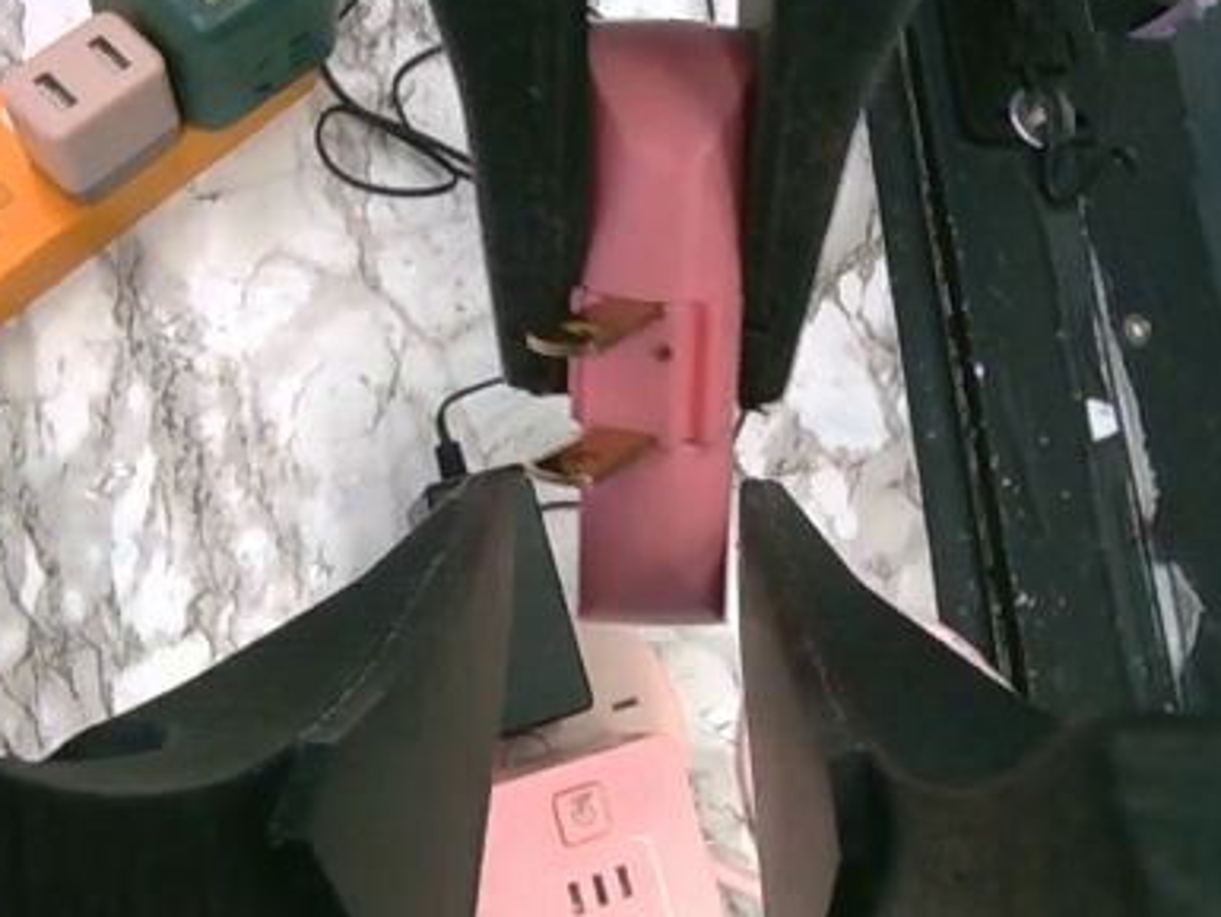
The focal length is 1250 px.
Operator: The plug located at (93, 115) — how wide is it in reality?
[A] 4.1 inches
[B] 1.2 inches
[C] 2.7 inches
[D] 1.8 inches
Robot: [D] 1.8 inches
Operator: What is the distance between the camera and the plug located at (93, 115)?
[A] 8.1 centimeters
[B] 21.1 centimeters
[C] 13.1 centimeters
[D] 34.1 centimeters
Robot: [D] 34.1 centimeters
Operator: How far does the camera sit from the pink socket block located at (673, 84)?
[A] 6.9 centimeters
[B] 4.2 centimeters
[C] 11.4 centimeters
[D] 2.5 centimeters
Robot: [C] 11.4 centimeters
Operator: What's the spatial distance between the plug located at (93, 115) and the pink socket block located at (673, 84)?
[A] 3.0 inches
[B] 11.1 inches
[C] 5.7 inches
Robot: [B] 11.1 inches
